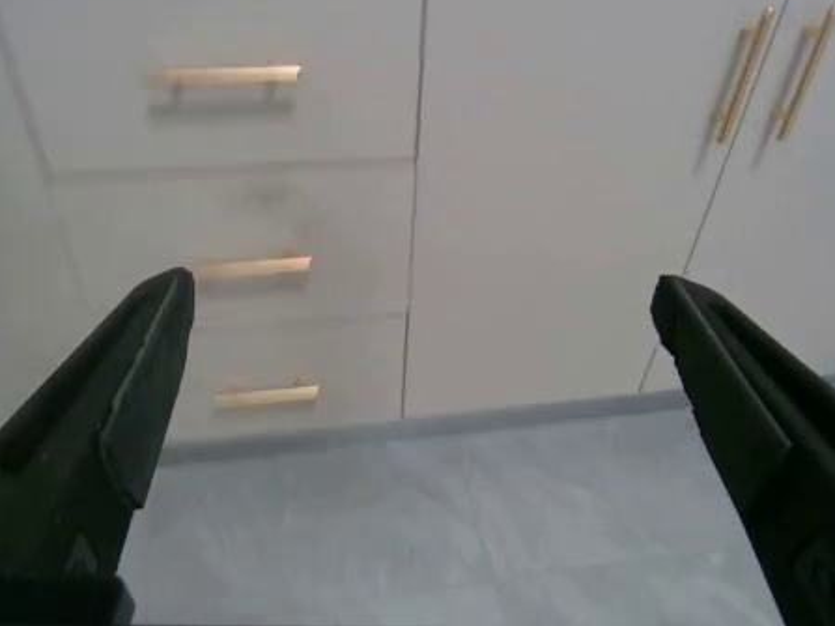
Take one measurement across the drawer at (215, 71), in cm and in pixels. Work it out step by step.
True size: about 37.4 cm
Edge pixels: (19, 72), (417, 71)
Apparent size = sqrt((417 - 19)^2 + (72 - 71)^2) = 398 px
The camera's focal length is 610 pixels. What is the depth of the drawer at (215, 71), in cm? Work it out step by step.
Depth = focal length * true size / apparent size = 610 * 37.4 / 398 = 57.3 cm
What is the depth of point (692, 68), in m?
0.666
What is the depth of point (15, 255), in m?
0.670
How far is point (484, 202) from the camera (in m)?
0.725
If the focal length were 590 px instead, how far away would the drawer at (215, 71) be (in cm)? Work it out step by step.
Depth = focal length * true size / apparent size = 590 * 37.4 / 398 = 55.4 cm
